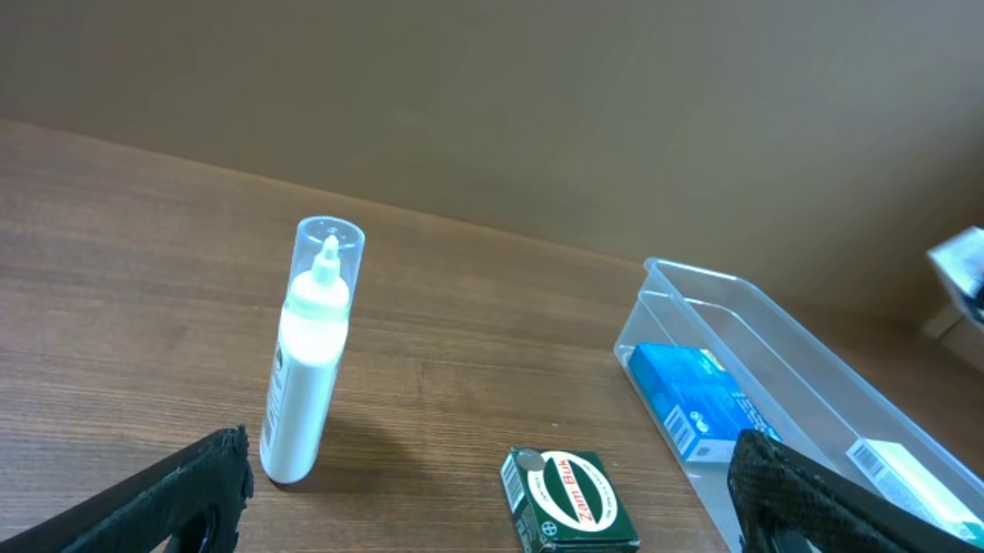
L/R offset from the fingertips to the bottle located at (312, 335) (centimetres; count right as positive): -7.9
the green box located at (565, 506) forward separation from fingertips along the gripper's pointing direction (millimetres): 122
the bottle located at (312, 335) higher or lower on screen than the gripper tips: higher
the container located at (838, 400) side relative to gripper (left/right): right
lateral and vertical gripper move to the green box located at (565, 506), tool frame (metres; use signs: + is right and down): [+0.040, +0.164]
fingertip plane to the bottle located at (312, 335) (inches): 4.5
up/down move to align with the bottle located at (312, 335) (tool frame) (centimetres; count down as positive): +4.7
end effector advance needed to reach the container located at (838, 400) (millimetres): 235
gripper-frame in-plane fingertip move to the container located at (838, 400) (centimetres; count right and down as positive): [+27.0, +18.4]
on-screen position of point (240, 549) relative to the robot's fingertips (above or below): below
